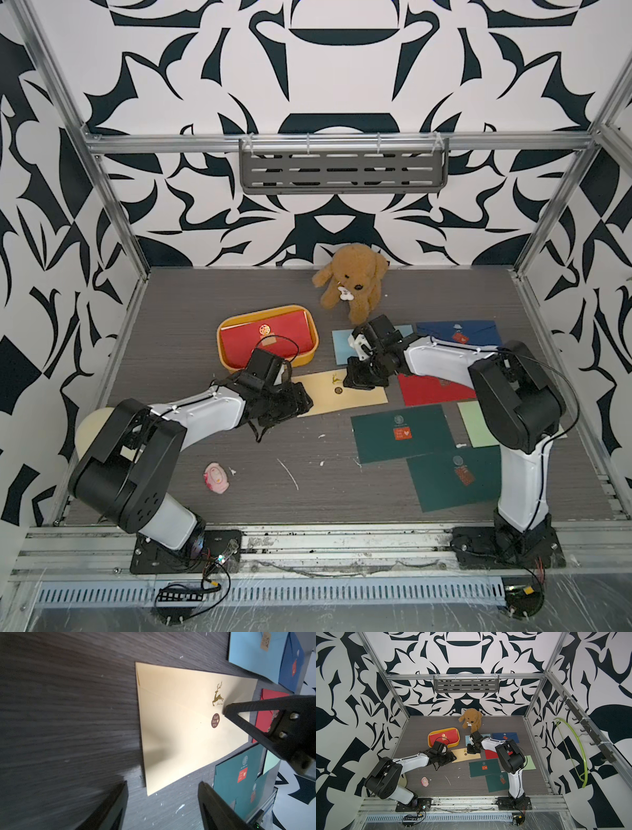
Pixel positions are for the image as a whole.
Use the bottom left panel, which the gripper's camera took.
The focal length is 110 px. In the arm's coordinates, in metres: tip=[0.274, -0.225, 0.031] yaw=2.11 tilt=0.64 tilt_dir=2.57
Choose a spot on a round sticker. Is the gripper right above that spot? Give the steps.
Round sticker: pixel (215, 720)
Spot straight below the gripper: (150, 779)
Error right in the image ≈ 0.096 m
Error up in the image ≈ 0.048 m
Image right, in the arm's axes = (cos(yaw), sin(yaw)) = (cos(2.11), sin(2.11)) = (-0.513, 0.858)
Image up, in the arm's axes = (-sin(yaw), cos(yaw)) = (-0.858, -0.513)
Move = error right * image right + error up * image up = 0.096 * (-0.513, 0.858) + 0.048 * (-0.858, -0.513) = (-0.090, 0.058) m
Goal = tip + move = (0.274, -0.225) + (-0.090, 0.058) = (0.184, -0.167) m
Length of the move = sqrt((-0.090)^2 + 0.058^2) = 0.107 m
Lined up (within 0.02 m)? 0.107 >= 0.02, so no
